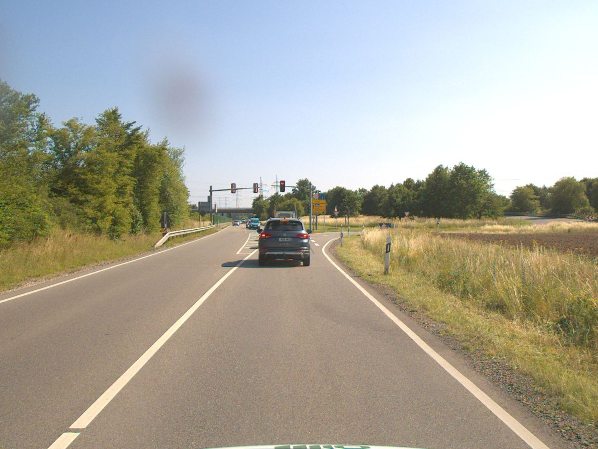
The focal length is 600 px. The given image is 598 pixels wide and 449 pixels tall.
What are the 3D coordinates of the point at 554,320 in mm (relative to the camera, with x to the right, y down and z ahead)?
(4061, 1452, 9654)

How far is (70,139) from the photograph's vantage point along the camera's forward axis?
31.4 metres

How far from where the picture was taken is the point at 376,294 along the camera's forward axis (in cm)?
1269

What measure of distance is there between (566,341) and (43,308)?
819cm

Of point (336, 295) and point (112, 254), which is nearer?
point (336, 295)

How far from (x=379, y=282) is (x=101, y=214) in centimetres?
2109

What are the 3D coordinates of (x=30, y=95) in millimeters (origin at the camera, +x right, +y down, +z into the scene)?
(-13103, -6001, 29240)

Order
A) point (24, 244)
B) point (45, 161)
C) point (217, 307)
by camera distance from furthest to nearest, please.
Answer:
point (45, 161)
point (24, 244)
point (217, 307)

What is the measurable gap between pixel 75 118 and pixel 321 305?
2558cm

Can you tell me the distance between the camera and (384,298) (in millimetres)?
11956

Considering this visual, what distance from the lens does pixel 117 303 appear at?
10992 millimetres

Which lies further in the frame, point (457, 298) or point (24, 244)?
point (24, 244)

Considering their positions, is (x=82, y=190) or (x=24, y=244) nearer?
(x=24, y=244)

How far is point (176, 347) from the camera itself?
7297mm

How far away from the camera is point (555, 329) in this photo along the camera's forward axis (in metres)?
8.88

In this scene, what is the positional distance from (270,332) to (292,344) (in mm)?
919

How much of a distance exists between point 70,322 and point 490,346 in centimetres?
592

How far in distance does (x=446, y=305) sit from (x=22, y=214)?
15373 mm

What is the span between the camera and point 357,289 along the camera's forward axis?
13482 mm

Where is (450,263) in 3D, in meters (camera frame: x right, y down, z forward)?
(4.60, 1.12, 18.38)

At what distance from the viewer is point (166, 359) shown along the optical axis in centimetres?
674

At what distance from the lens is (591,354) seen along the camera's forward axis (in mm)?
7329

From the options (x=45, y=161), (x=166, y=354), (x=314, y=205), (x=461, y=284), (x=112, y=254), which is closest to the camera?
(x=166, y=354)
